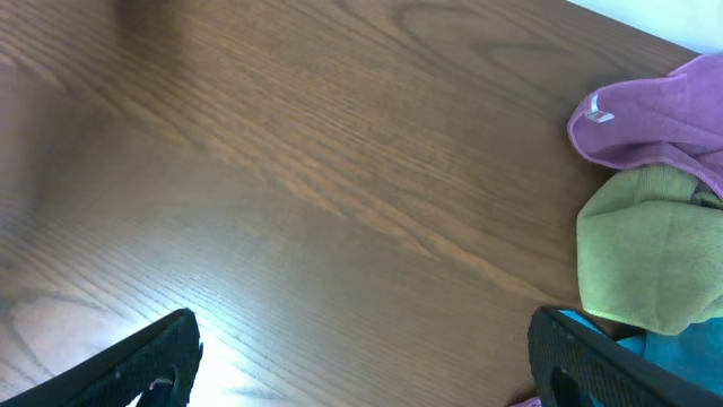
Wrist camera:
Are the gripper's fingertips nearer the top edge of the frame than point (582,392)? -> Yes
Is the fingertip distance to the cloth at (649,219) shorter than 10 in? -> No
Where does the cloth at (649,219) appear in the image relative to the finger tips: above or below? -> Above
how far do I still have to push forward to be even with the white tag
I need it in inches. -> 12.6 in
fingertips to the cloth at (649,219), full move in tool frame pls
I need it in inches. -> Right by 10.9 in, down by 3.5 in, forward by 9.4 in
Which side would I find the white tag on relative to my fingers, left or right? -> Right
